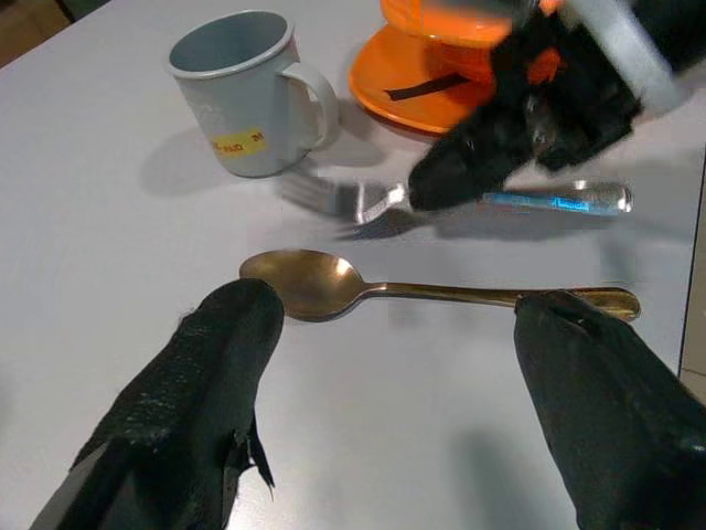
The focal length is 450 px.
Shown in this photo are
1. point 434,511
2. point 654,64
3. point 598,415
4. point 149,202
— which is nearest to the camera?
point 598,415

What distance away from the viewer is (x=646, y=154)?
25.8cm

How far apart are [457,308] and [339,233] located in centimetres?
8.4

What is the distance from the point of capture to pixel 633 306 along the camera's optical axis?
0.667 ft

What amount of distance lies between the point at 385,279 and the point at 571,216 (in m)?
0.106

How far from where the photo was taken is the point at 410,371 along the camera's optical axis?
0.205 m

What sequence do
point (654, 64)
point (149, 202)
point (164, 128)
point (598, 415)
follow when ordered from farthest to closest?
point (164, 128)
point (149, 202)
point (654, 64)
point (598, 415)

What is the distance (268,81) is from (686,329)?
0.242 m

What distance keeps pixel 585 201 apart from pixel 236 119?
204mm

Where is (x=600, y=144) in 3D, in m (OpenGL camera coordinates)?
(0.092, 0.046, -0.166)

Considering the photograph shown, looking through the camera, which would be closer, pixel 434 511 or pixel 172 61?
pixel 434 511

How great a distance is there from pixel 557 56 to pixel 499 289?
0.349 ft

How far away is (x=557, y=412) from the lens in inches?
3.23

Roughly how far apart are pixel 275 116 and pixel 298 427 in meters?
0.180

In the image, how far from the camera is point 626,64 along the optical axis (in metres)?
0.141

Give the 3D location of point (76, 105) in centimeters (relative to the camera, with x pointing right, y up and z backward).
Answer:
(-26.8, 15.6, -43.3)

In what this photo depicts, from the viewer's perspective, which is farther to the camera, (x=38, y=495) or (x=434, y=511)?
(x=38, y=495)

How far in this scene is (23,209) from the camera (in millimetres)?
343

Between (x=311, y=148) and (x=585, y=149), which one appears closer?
(x=585, y=149)

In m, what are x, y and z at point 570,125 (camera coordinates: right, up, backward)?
(0.081, 0.053, -0.166)

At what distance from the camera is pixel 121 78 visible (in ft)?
1.478

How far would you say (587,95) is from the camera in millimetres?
154

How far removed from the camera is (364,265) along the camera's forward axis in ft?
0.811
